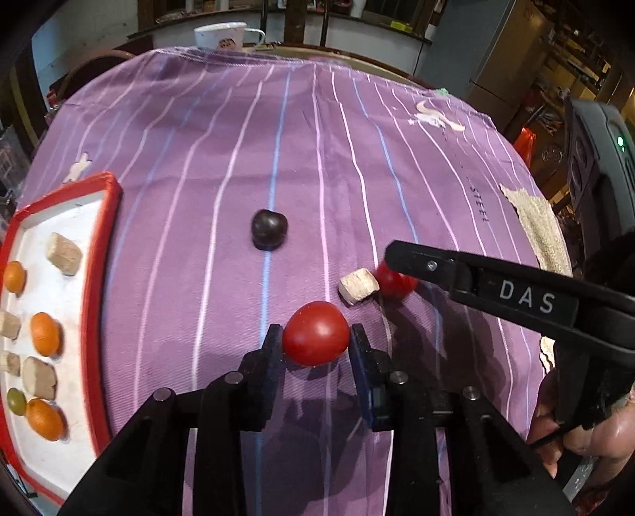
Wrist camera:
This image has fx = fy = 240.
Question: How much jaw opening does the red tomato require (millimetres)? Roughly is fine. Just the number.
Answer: 32

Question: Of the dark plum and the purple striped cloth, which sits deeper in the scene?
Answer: purple striped cloth

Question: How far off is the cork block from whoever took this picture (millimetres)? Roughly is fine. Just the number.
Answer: 156

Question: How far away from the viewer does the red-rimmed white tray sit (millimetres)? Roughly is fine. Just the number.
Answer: 148

